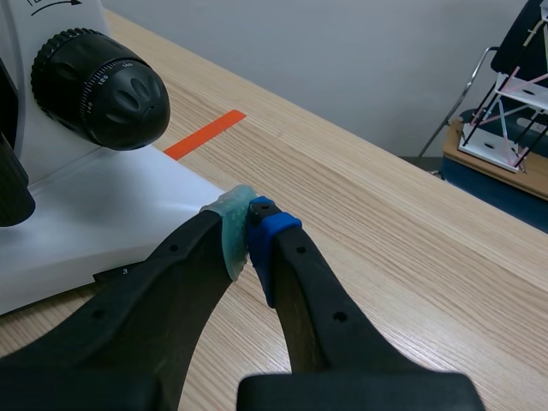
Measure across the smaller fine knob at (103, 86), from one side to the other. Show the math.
True size ≈ 5.1 cm
Opposite edges: (74, 133), (128, 49)
Size in pixels = √((128 − 74)² + (133 − 49)²) = 100 px
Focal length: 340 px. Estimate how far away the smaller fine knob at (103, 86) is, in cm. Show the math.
Depth = focal length × true size / size in pixels = 340 × 5.1 / 100 = 17.3 cm
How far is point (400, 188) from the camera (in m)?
0.343
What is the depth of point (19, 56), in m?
0.153
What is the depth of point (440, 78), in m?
1.098
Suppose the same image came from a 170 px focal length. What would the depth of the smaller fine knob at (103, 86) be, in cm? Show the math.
Depth = focal length × true size / size in pixels = 170 × 5.1 / 100 = 8.7 cm
